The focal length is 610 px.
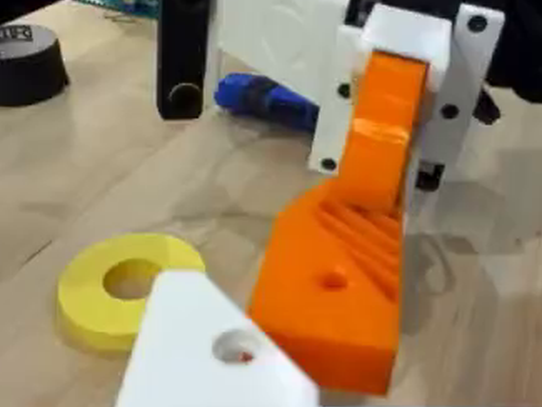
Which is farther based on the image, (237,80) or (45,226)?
(237,80)

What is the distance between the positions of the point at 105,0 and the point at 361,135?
2.343 feet

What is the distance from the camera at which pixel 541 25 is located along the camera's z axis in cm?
30.5

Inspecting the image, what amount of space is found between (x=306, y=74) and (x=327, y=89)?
0.029 meters

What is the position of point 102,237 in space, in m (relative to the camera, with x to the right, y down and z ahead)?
(-0.117, 0.024, 0.435)

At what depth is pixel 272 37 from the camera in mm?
311

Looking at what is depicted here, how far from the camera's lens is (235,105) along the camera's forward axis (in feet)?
1.853

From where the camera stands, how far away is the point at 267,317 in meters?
0.154

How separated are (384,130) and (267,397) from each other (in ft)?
0.317

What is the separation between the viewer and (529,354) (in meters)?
0.355

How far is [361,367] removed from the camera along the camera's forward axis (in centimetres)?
15.1

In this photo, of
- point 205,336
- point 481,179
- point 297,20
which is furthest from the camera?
point 481,179

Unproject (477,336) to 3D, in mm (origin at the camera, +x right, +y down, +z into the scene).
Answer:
(128, 82, 367)

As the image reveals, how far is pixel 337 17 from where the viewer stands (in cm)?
28.1

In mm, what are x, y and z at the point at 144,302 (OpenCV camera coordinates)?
(-74, 58, 364)

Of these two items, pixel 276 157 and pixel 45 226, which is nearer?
pixel 45 226

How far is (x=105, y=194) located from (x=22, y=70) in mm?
179

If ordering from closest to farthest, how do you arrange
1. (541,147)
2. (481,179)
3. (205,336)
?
(205,336) < (481,179) < (541,147)

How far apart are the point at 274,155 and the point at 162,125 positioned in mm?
112

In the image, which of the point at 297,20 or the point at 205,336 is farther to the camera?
the point at 297,20

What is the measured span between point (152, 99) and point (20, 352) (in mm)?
313

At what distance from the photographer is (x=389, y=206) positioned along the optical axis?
0.618 feet

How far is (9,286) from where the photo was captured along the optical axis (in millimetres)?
396
